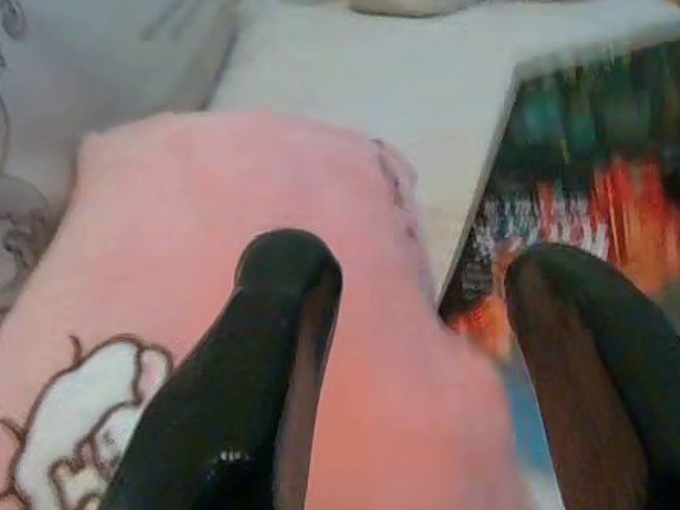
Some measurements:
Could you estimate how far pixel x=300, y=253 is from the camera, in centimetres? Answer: 9.7
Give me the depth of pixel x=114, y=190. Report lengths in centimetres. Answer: 34.1
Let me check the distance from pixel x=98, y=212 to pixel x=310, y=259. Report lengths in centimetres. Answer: 26.1
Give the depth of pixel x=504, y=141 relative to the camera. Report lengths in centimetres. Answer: 31.8
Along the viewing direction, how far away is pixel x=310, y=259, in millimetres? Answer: 96
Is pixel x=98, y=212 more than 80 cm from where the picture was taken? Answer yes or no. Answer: no
